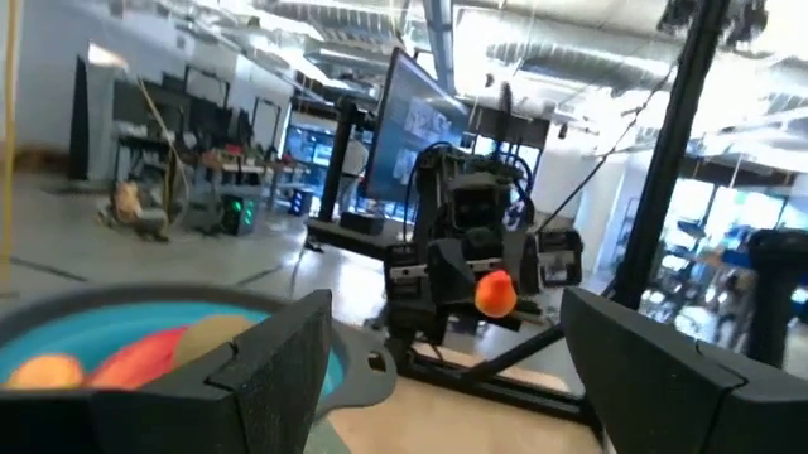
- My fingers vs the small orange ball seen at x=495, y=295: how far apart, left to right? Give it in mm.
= right 53
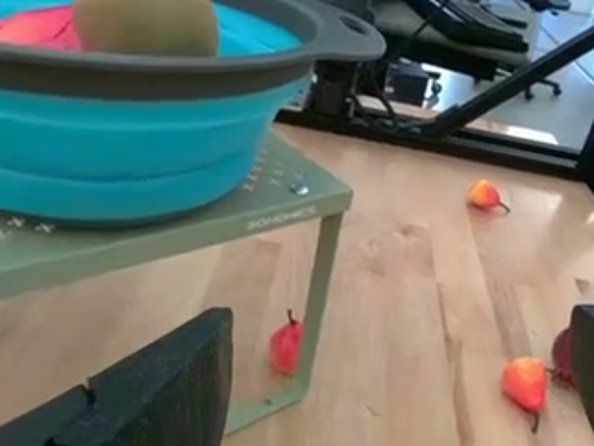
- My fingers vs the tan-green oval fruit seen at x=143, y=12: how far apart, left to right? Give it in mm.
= left 83
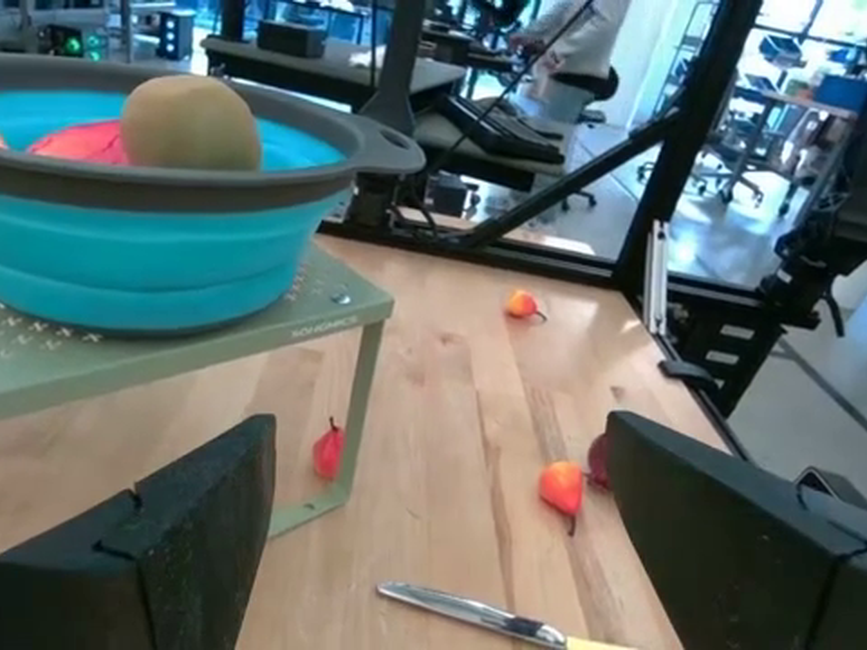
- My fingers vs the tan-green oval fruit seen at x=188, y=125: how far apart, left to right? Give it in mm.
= left 83
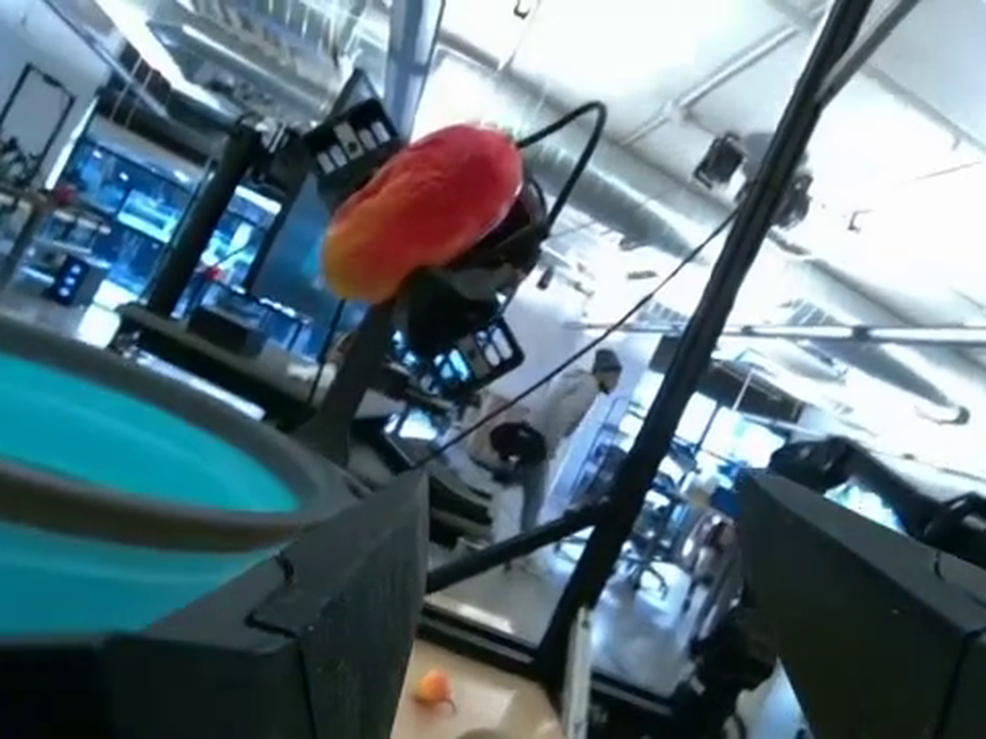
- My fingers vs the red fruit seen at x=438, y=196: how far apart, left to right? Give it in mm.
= left 46
